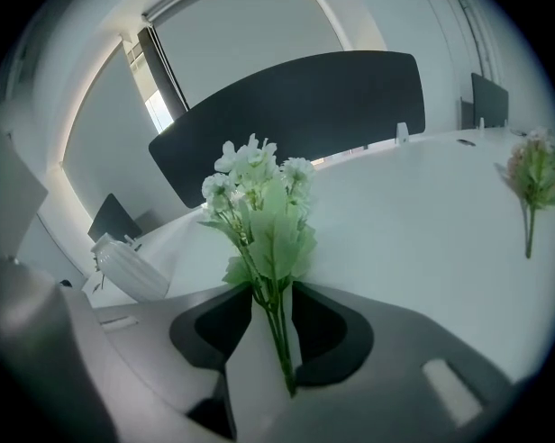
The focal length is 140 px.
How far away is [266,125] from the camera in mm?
263

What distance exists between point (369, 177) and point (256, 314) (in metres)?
0.270

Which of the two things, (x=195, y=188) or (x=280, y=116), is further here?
(x=195, y=188)

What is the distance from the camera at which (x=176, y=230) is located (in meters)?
0.360

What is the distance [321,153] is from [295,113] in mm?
113

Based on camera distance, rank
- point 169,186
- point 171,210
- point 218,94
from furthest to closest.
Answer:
point 171,210, point 169,186, point 218,94

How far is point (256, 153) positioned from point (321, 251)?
120mm

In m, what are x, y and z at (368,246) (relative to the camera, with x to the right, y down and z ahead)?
(0.094, 0.026, 0.126)

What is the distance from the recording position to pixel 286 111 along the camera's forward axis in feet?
0.802

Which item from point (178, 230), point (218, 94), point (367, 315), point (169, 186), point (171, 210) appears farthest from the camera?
point (171, 210)

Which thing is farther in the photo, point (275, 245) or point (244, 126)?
point (244, 126)

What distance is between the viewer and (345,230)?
153 mm

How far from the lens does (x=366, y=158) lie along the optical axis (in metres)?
0.278

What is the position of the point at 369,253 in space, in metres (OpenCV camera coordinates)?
(0.091, 0.032, 0.120)

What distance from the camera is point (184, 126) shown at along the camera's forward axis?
245 millimetres

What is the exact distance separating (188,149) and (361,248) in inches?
15.96

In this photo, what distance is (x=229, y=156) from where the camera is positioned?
0.114 metres

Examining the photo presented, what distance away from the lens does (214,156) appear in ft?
0.979

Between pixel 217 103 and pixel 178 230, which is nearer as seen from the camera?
pixel 217 103

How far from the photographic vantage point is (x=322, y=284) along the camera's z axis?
0.118m

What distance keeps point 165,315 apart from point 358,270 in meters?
0.252

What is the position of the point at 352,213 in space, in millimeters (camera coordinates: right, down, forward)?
(99, -10, 168)

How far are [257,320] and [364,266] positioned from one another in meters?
0.114
